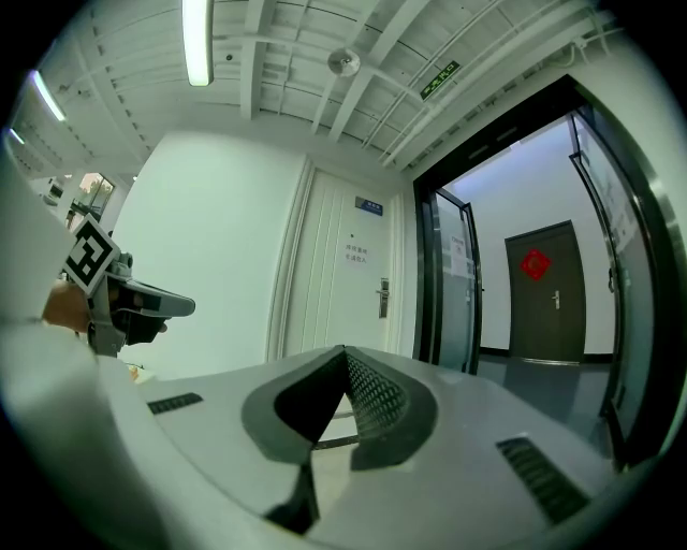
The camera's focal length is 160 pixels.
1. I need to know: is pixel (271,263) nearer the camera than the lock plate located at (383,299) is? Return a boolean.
true
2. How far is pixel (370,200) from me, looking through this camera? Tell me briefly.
Close to 1.45m.
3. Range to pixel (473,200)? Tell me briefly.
2.69m.
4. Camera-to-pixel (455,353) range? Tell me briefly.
About 1.32m from the camera.
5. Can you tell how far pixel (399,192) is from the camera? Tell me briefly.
Depth: 1.58m.
